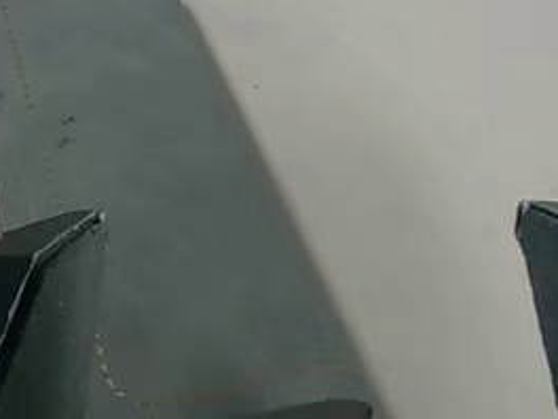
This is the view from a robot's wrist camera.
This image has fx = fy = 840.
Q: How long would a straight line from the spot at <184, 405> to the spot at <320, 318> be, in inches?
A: around 1.2 in
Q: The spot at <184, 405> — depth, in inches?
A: around 5.4 in
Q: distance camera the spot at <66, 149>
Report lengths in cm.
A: around 17.1 cm
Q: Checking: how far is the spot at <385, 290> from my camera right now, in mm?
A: around 197 mm
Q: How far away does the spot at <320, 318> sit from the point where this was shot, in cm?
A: around 15.5 cm
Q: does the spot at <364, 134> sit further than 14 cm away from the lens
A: yes
